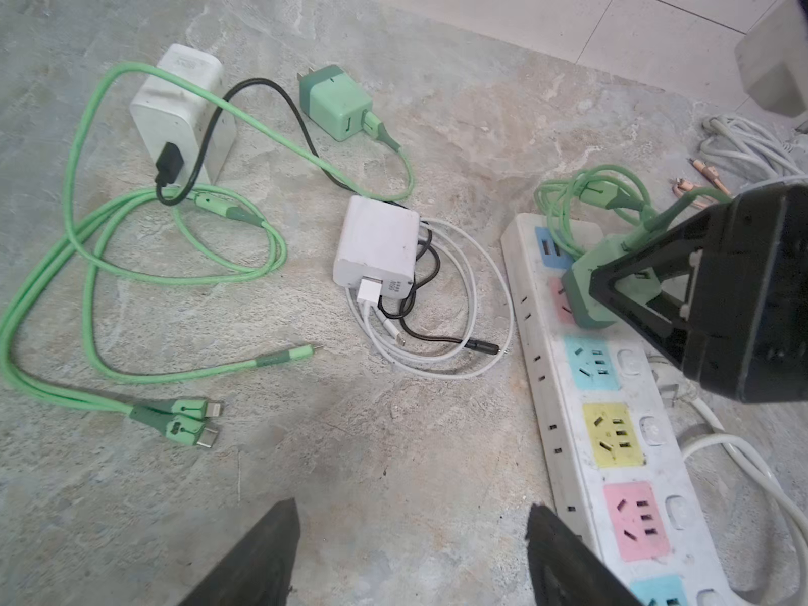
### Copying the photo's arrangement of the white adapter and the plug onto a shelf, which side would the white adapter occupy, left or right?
Left

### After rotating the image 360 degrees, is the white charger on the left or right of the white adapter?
Right

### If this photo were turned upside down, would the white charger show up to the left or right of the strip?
Right

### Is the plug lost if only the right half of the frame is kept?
No

